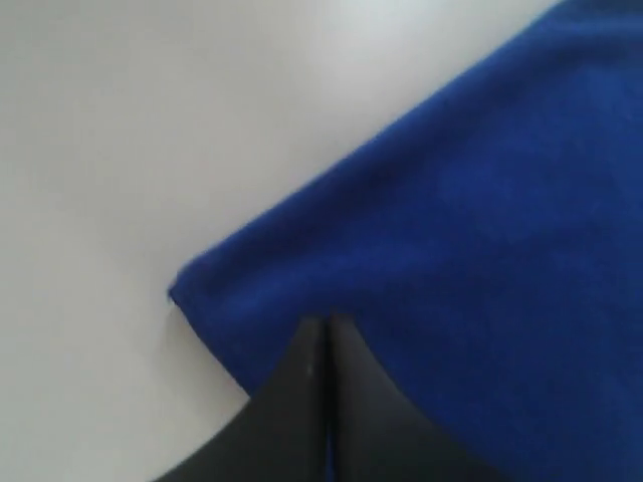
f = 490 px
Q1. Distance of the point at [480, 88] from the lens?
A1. The camera is 248mm from the point at [480, 88].

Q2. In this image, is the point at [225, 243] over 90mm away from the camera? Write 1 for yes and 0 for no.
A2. 1

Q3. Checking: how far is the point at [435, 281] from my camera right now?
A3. Looks like 214mm.

